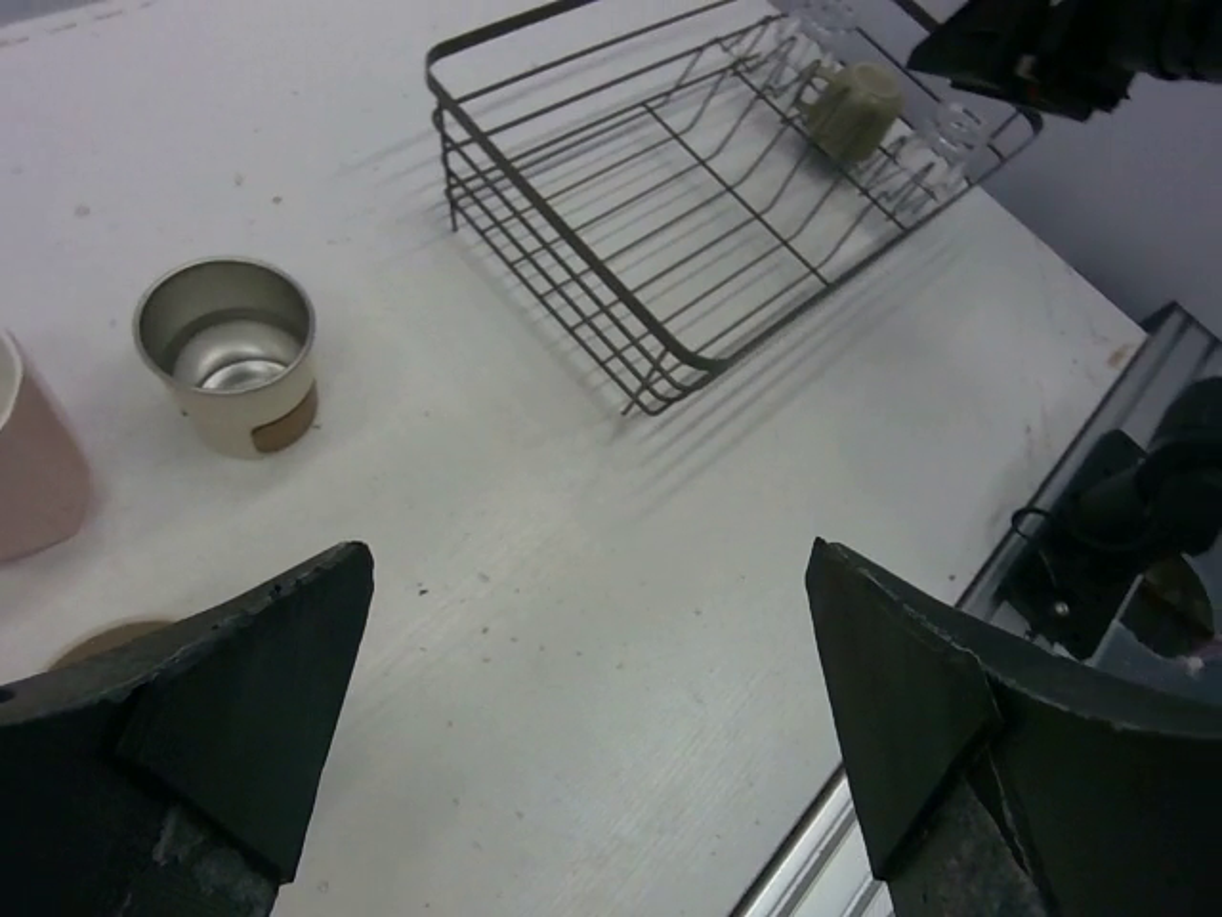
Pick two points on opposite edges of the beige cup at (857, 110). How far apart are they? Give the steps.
True size ≈ 5.9 cm
Edge pixels: (827, 88), (887, 132)
Size in the image = √((887 − 827)² + (132 − 88)²) = 74 px
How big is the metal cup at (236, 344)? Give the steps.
True size ≈ 9.9 cm
Edge pixels: (179, 267), (303, 432)
Size in the image = √((303 − 179)² + (432 − 267)²) = 206 px
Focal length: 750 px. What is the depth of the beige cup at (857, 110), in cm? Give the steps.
Distance = focal length × true size ÷ size in the image = 750 × 5.9 ÷ 74 = 59.8 cm
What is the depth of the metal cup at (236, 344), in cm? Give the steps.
Distance = focal length × true size ÷ size in the image = 750 × 9.9 ÷ 206 = 36.0 cm
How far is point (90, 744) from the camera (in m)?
0.074
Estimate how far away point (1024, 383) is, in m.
0.593
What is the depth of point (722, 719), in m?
0.412
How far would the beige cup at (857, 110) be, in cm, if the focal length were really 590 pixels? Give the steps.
Distance = focal length × true size ÷ size in the image = 590 × 5.9 ÷ 74 = 47.0 cm
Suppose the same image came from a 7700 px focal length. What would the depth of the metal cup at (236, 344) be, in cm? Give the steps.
Distance = focal length × true size ÷ size in the image = 7700 × 9.9 ÷ 206 = 370.0 cm
